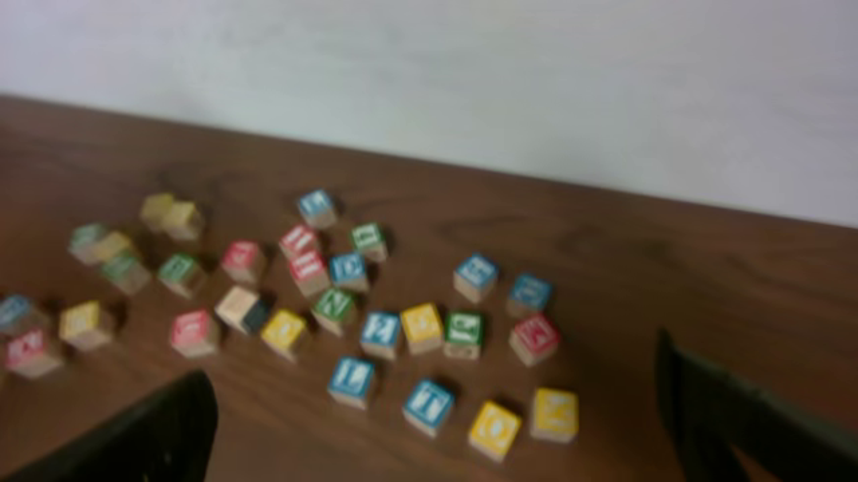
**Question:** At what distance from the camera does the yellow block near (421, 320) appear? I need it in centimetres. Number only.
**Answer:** 39.3

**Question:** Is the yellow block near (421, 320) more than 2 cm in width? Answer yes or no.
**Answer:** Yes

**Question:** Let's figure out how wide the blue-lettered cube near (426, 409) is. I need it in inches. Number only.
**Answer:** 1.3

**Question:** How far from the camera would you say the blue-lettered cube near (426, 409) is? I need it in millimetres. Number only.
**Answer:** 346

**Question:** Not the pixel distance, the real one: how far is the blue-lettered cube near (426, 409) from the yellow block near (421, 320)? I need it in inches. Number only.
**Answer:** 3.1

